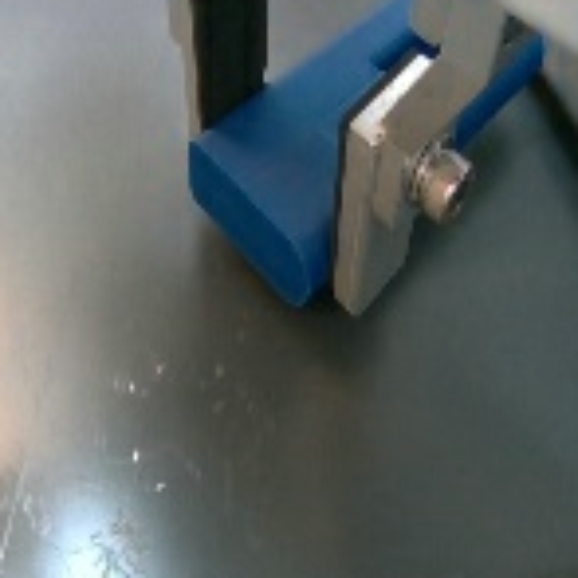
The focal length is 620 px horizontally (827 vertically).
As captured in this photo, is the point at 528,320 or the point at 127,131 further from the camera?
the point at 127,131

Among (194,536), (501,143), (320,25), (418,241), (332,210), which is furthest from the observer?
(320,25)

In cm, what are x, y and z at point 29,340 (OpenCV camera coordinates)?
(-6.1, 0.9, 14.0)

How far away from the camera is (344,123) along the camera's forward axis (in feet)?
0.387

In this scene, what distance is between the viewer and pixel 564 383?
0.481ft

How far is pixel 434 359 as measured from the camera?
147 millimetres

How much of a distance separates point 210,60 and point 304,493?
79 millimetres

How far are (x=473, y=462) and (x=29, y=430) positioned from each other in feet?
0.317

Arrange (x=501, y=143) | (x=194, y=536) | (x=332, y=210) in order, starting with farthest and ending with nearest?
(x=501, y=143) → (x=332, y=210) → (x=194, y=536)

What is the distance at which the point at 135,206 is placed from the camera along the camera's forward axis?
163 millimetres

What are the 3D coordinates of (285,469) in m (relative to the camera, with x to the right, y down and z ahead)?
(-0.001, 0.029, 0.130)

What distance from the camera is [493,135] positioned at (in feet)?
0.617

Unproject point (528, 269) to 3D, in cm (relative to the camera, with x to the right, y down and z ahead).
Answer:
(6.3, -0.4, 16.3)

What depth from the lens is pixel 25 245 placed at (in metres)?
0.154

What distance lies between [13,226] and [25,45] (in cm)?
6.0

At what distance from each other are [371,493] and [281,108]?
77 millimetres

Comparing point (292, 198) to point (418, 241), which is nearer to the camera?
point (292, 198)

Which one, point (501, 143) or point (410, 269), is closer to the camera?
point (410, 269)

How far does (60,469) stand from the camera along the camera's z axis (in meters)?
0.126

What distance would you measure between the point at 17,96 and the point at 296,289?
0.102 metres

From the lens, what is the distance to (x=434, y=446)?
0.136 metres

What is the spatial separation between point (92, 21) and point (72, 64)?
0.018 metres

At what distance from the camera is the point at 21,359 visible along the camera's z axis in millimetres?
138
